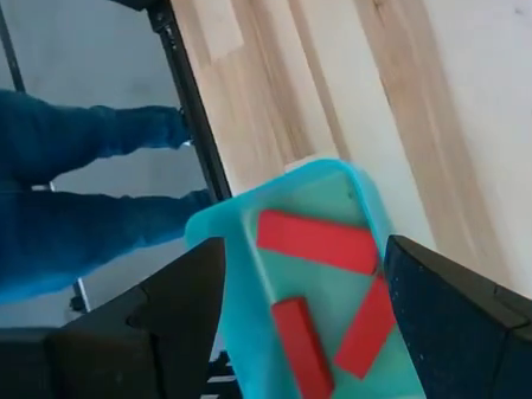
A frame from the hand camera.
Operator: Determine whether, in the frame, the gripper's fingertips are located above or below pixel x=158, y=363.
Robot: above
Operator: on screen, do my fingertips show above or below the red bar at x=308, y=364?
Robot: above
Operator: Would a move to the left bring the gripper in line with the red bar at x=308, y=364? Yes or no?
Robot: no
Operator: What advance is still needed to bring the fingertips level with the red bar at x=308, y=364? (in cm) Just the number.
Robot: 12.9
